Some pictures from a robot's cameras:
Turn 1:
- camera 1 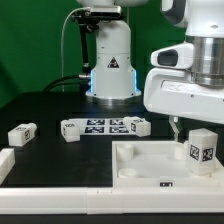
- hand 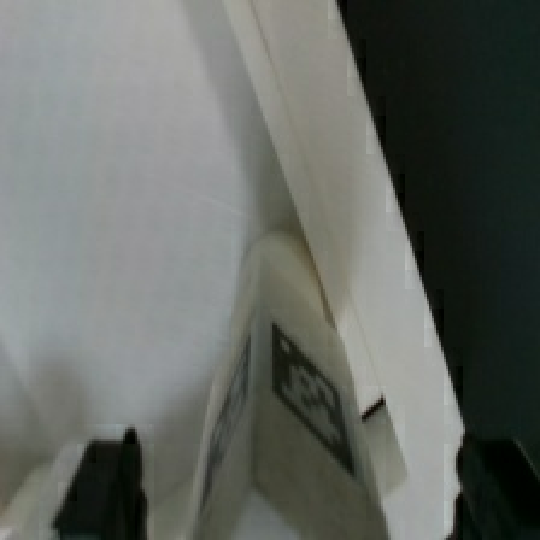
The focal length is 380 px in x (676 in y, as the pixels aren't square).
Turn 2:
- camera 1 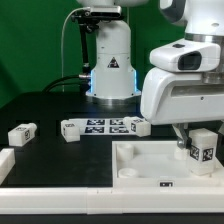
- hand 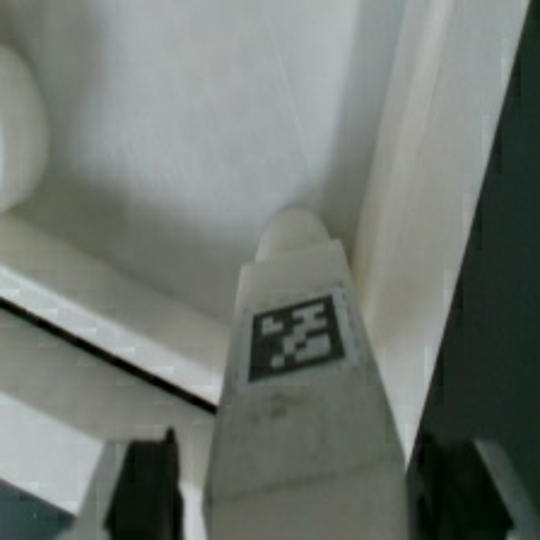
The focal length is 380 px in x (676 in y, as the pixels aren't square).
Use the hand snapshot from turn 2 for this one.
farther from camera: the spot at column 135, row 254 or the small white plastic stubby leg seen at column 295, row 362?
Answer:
the spot at column 135, row 254
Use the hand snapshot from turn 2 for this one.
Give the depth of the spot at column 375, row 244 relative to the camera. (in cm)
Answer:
~12.1 cm
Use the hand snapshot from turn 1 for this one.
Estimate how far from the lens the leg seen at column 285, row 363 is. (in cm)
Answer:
~8.8 cm
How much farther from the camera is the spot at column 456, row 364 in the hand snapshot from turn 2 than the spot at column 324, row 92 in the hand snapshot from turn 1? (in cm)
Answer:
4.4 cm
